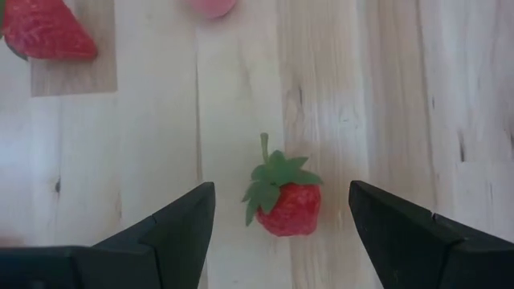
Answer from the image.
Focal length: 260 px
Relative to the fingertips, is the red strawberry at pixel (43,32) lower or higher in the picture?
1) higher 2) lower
1) higher
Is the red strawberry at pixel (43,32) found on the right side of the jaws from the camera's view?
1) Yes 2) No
2) No
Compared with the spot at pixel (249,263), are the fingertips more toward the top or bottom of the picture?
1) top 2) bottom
1) top
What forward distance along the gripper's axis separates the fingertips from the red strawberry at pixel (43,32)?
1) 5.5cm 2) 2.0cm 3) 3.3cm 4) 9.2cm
3) 3.3cm
